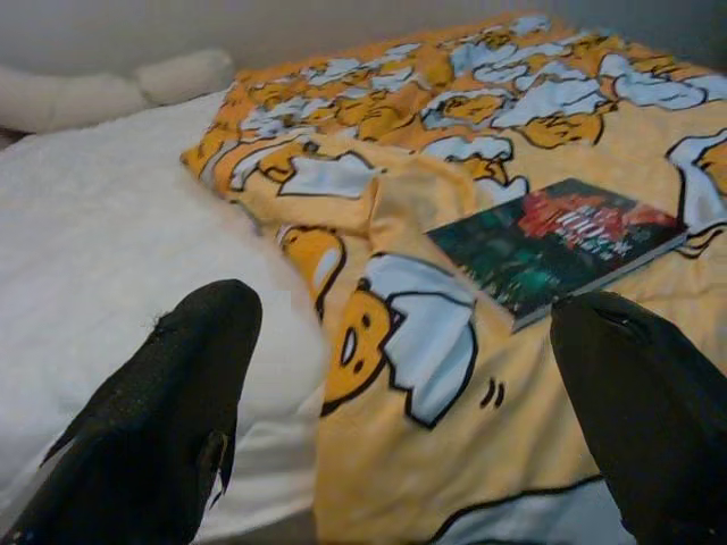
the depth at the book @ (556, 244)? 43.0 centimeters
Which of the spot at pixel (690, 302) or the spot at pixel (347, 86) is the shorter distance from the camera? the spot at pixel (690, 302)
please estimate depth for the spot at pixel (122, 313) 51.9 centimeters
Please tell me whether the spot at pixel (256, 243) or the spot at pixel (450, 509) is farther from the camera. the spot at pixel (256, 243)
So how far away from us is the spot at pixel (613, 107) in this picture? 66.1 centimeters
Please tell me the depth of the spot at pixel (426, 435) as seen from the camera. 33.6 centimeters
